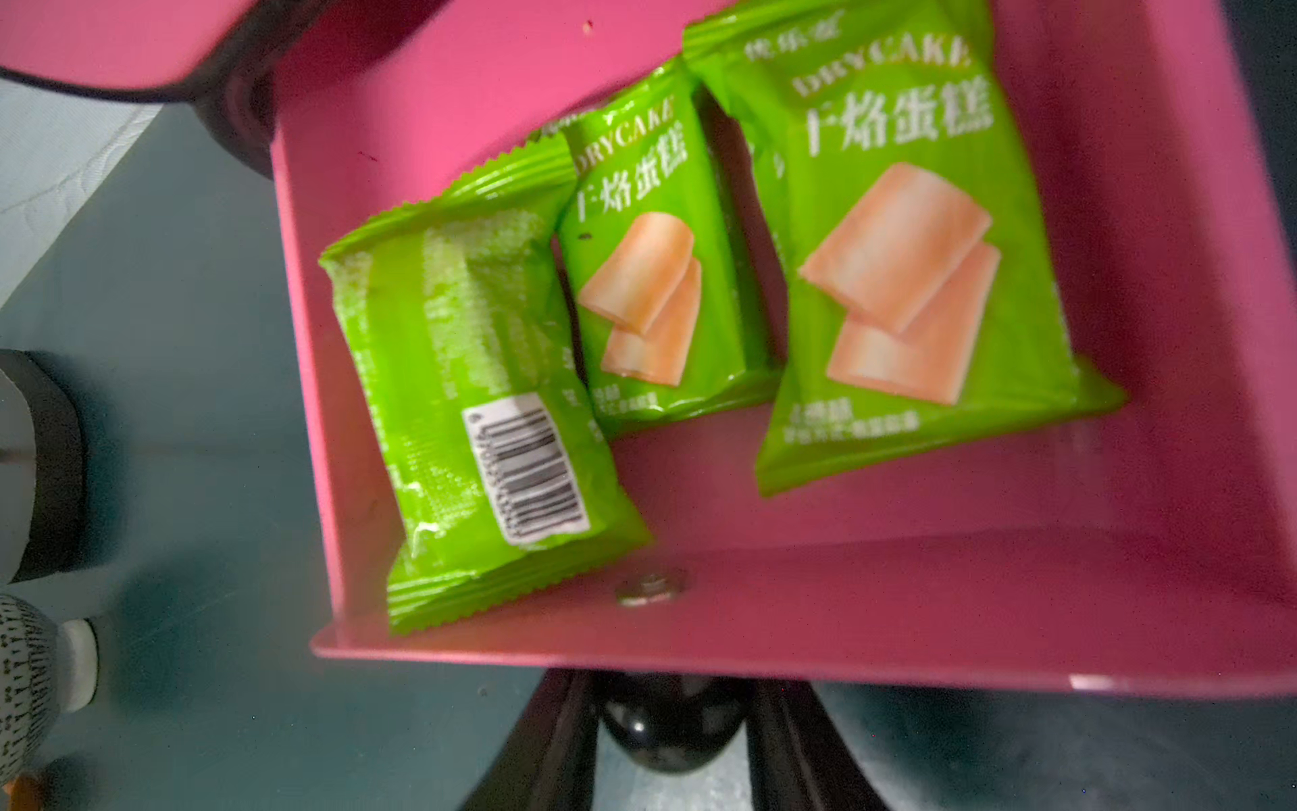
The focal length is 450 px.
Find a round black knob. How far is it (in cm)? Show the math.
Position in the image: (667, 731)
Endpoints: (604, 721), (739, 727)
Span in pixels = sqrt((739 - 604)^2 + (727 - 721)^2) = 135 px
Actual span: about 2.4 cm
Depth = focal length * actual span / span in pixels = 450 * 2.4 / 135 = 8.0 cm
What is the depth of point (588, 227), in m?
0.092
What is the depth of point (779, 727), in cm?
6.7
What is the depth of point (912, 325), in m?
0.066
